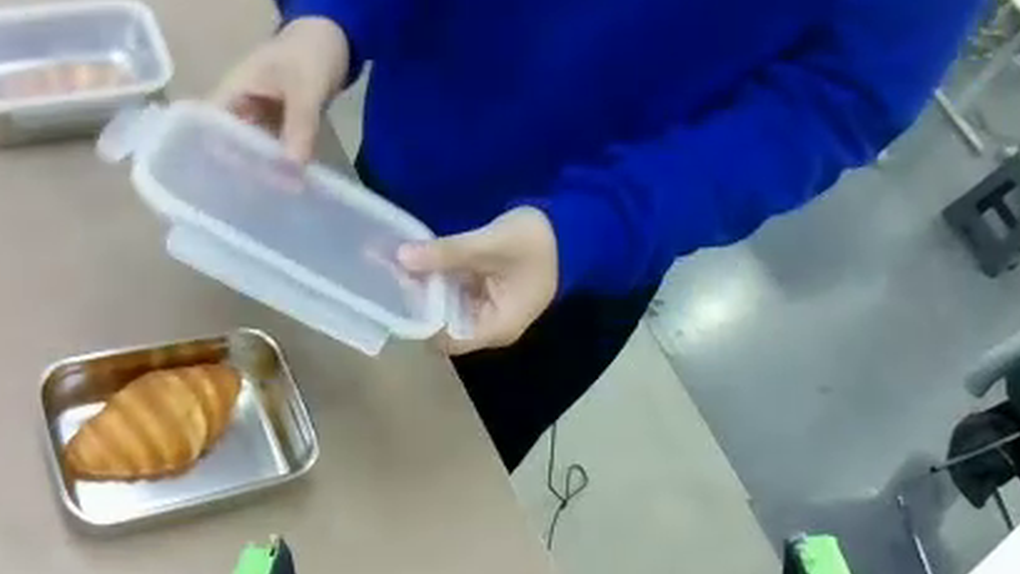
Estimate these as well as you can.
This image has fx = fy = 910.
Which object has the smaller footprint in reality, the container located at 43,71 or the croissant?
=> the croissant
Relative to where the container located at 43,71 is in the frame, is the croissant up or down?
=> down
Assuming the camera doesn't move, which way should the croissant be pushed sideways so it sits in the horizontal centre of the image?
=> right
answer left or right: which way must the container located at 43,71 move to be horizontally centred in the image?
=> right
